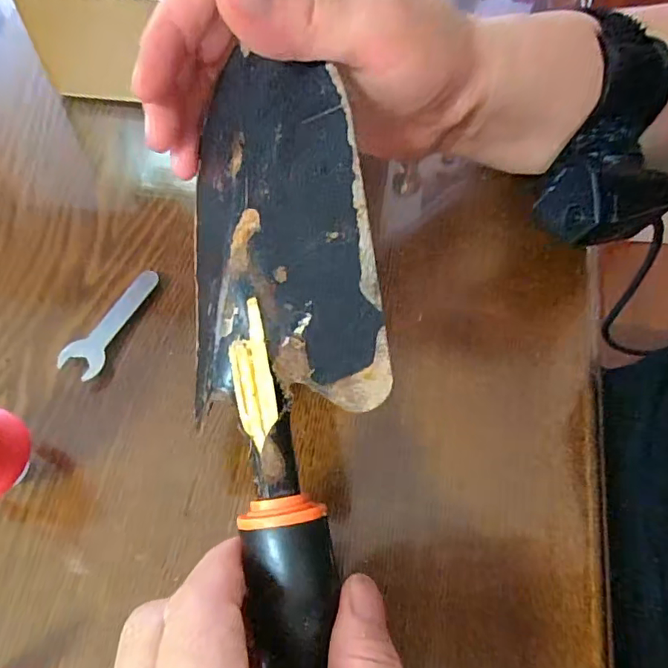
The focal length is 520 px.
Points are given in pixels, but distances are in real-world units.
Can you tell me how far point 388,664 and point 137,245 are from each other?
0.809 ft

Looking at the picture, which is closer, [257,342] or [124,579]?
[257,342]

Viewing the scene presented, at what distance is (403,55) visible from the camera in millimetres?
193

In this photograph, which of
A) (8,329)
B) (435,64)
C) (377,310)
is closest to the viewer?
(377,310)

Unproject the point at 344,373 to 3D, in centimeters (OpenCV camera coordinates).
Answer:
(0.2, 1.3, 15.6)

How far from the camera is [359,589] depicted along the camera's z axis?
149 millimetres

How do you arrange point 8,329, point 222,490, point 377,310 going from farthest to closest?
point 8,329 → point 222,490 → point 377,310

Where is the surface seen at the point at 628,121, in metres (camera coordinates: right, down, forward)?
(0.135, -0.095, 0.272)

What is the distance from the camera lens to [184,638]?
116 millimetres

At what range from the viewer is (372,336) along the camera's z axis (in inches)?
6.29

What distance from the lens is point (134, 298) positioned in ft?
0.873

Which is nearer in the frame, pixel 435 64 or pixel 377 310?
pixel 377 310

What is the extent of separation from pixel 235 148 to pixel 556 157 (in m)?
0.168

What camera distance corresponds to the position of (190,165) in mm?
218

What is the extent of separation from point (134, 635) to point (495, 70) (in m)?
0.241

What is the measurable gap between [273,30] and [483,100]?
101mm

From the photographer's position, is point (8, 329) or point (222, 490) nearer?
point (222, 490)

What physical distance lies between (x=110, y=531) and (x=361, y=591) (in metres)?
0.127

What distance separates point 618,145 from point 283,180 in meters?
0.184

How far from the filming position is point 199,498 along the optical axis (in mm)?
224

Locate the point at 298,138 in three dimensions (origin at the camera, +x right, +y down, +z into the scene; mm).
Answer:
(-13, -63, 184)

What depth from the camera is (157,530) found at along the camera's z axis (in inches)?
8.43

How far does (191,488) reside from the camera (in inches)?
8.89
